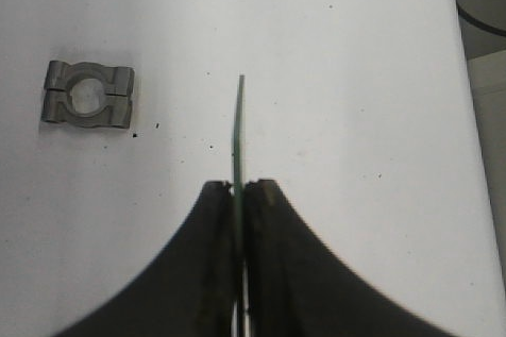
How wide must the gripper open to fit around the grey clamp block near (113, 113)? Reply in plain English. Around 5.1cm, I'd say.
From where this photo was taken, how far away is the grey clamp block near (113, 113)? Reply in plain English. Around 31.5cm.
